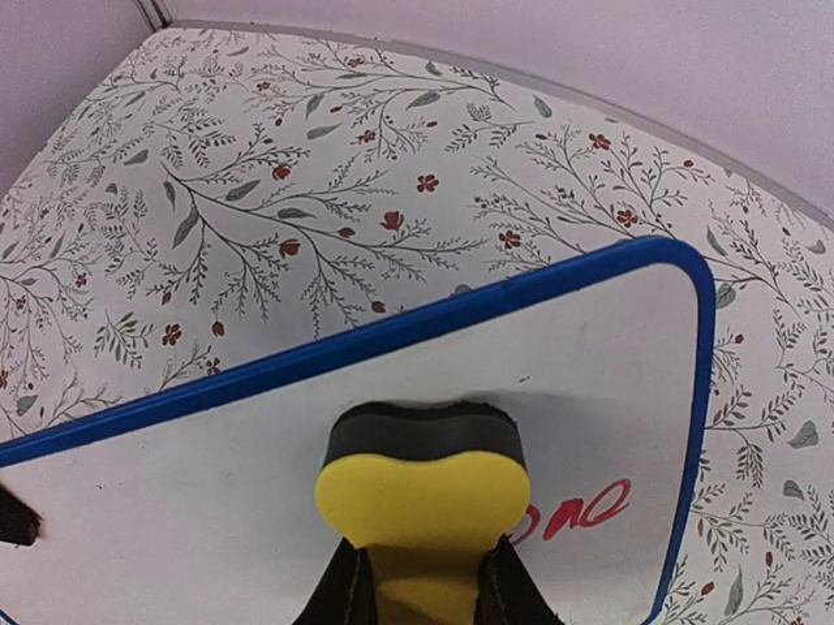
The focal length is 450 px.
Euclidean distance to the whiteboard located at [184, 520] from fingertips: 6 cm
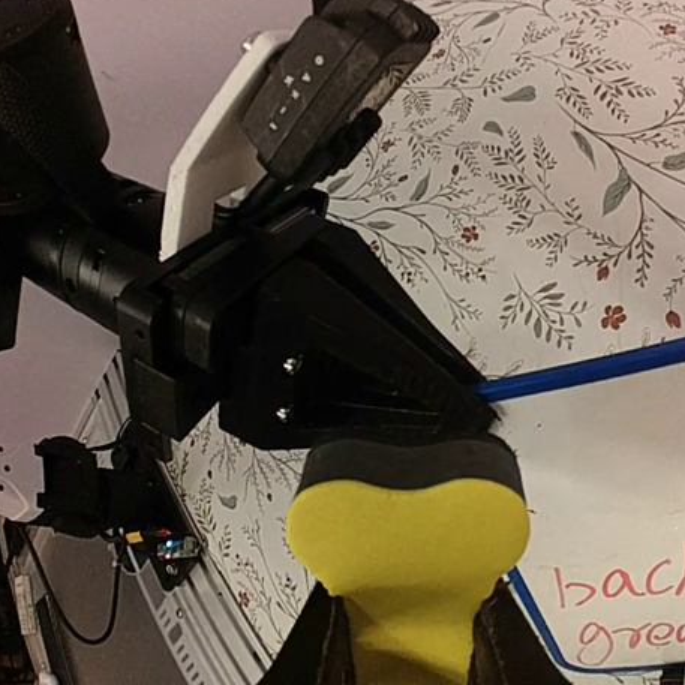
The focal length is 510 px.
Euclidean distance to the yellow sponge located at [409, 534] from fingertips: 3 cm
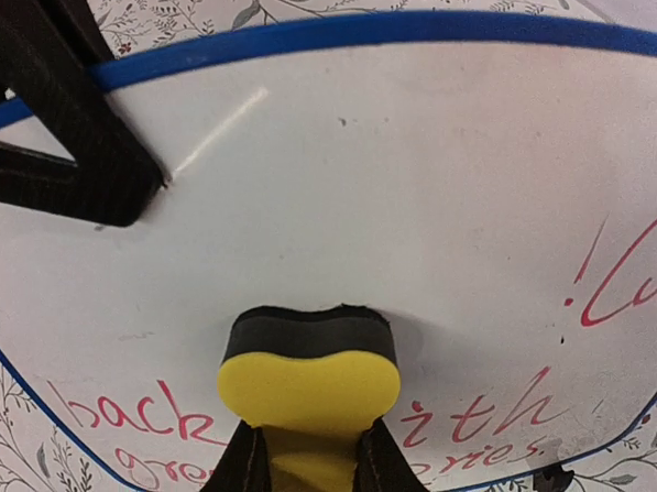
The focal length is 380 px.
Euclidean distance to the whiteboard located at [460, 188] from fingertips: 7 cm
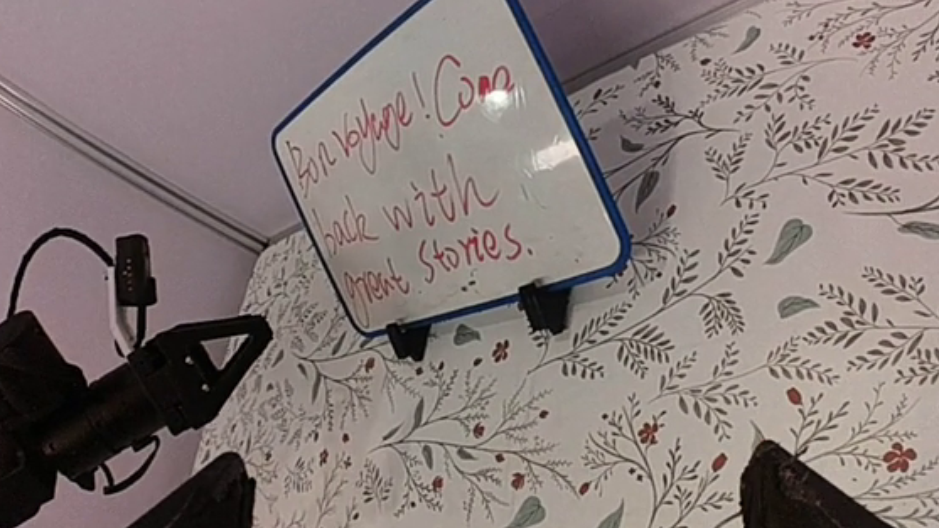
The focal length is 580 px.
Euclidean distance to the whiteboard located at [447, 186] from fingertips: 31 cm
